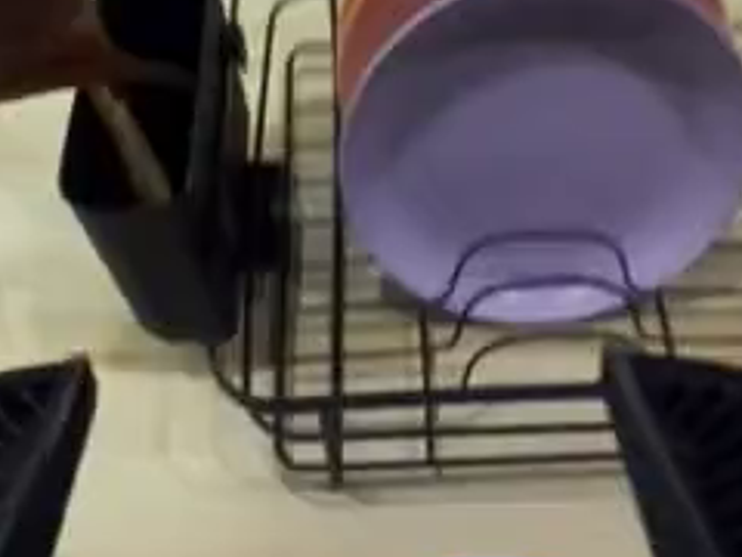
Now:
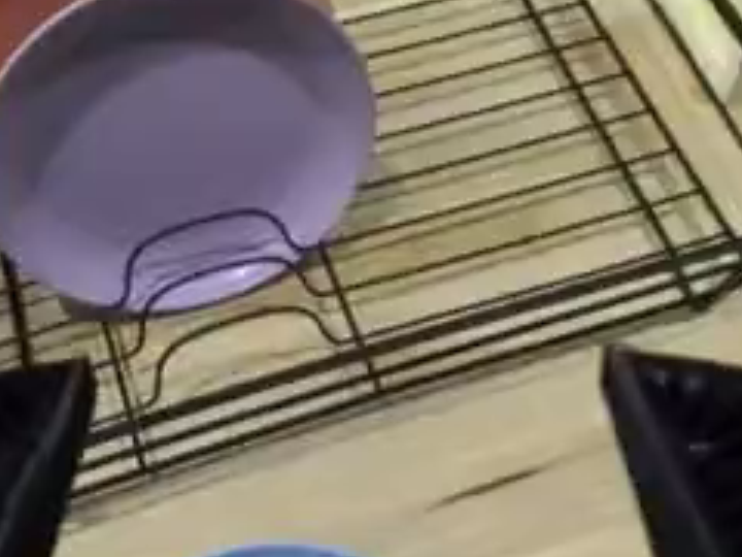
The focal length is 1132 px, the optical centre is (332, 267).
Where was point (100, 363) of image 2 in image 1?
[402, 353]
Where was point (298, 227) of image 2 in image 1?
[640, 266]
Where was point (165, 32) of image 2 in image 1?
[560, 30]
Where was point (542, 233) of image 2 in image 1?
out of view
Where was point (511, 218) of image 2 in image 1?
out of view
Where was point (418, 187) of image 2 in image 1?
out of view
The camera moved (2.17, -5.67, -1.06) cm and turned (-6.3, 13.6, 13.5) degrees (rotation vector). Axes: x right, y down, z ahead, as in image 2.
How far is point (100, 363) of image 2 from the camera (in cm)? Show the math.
Match in image 1: (402, 353)
Lens distortion: small
Without the rotation = (402, 353) rotated by (6.3, -13.6, -13.5) degrees = (137, 242)
Disparity in y = 242 - 363 = -121 px
Pixels from centre = 242 - 267 = -25 px
Depth = (focal length * move down - pixels from centre * move ahead) / disparity = (1132 * (-5.67) - (-25) * (-1.06)) / (-121) = (-6418.44 - 26.5) / (-121) = -6444.94 / (-121) = 53.3 cm
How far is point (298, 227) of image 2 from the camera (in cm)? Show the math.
Match in image 1: (640, 266)
Lens distortion: small
Without the rotation = (640, 266) rotated by (6.3, -13.6, -13.5) degrees = (345, 105)
Disparity in y = 105 - 227 = -122 px
Pixels from centre = 105 - 267 = -162 px
Depth = (focal length * move down - pixels from centre * move ahead) / disparity = (1132 * (-5.67) - (-162) * (-1.06)) / (-122) = (-6418.44 - 171.72) / (-122) = -6590.16 / (-122) = 54.0 cm
